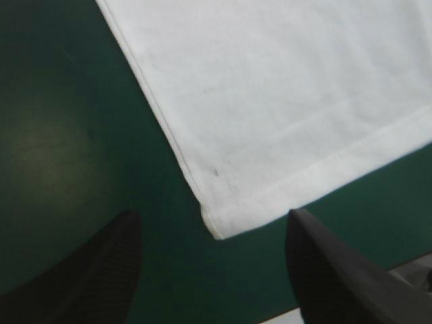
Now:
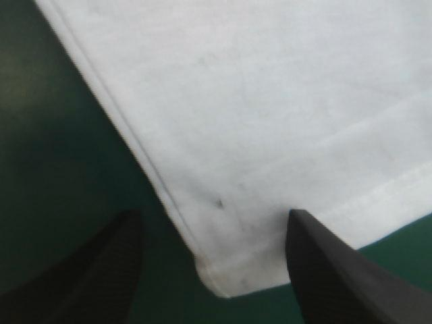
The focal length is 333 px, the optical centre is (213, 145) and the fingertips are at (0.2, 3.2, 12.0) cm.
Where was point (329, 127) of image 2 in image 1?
[277, 127]
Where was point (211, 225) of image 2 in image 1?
[210, 185]
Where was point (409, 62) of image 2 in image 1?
[319, 88]
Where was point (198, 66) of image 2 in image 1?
[203, 94]
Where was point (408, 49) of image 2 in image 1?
[317, 83]
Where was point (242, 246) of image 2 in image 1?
[230, 200]
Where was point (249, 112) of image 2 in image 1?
[231, 118]
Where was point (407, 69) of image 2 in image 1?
[319, 94]
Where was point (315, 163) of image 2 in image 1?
[271, 148]
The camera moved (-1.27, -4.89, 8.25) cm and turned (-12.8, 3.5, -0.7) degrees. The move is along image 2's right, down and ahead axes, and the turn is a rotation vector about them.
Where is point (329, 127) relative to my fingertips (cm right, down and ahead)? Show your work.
In image 1: (277, 127)
Lens distortion: small
With the camera's turn undone = (277, 127) rotated by (12.8, -3.5, 0.7) degrees = (259, 51)
Parallax in y = 51 - 127 = -76 px
Pixels from centre = 51 - 145 = -94 px
Depth = (focal length * move down - pixels from centre * move ahead) / parallax = (333 * (-4.89) - (-94) * 8.25) / (-76) = (-1628.37 - (-775.5)) / (-76) = -852.87 / (-76) = 11.2 cm
Right of the camera = (x - centre x) * depth / focal length = (329 - 213) * 11.2 / 333 = 3.9 cm
Down from the camera = (y - centre y) * depth / focal length = (127 - 145) * 11.2 / 333 = -0.6 cm
From the fingertips = (right, down, depth) - fingertips = (3.9, -0.6, 11.2) - (0.2, 3.2, 12.0) = (3.7, -3.8, -0.8) cm
Would closing now pinch that exact spot? no
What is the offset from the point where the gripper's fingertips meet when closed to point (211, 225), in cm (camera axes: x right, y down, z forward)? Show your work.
In image 1: (210, 185)
Lens distortion: small
With the camera's turn undone = (210, 185) rotated by (12.8, -3.5, 0.7) degrees = (190, 110)
Parallax in y = 110 - 225 = -115 px
Pixels from centre = 110 - 145 = -35 px
Depth = (focal length * move down - pixels from centre * move ahead) / parallax = (333 * (-4.89) - (-35) * 8.25) / (-115) = (-1628.37 - (-288.75)) / (-115) = -1339.62 / (-115) = 11.6 cm
Right of the camera = (x - centre x) * depth / focal length = (211 - 213) * 11.6 / 333 = -0.1 cm
Down from the camera = (y - centre y) * depth / focal length = (225 - 145) * 11.6 / 333 = 2.8 cm
From the fingertips = (right, down, depth) - fingertips = (-0.1, 2.8, 11.6) - (0.2, 3.2, 12.0) = (-0.3, -0.4, -0.4) cm
Would closing now pinch that exact spot? yes
